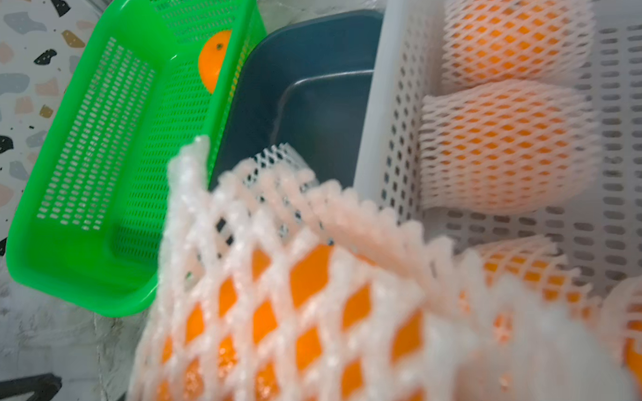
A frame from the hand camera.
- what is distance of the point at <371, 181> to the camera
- 7.3 in
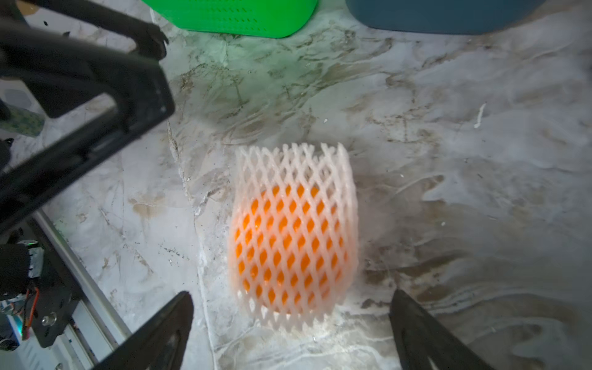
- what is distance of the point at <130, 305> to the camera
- 8.7 in
